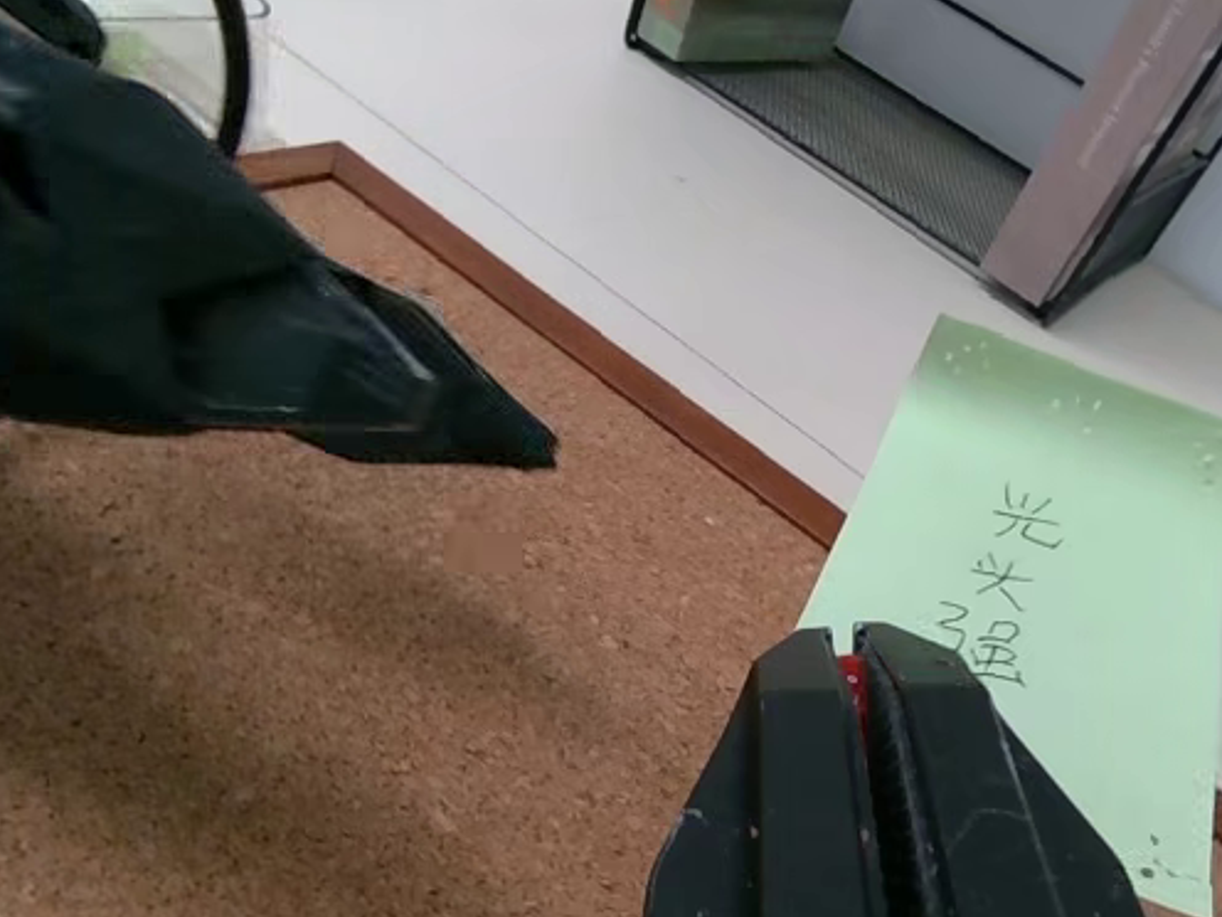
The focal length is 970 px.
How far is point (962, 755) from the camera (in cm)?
7.0
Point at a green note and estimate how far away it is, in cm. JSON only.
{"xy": [1055, 582], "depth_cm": 12.9}
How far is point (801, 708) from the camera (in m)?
0.075
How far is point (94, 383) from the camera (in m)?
0.112
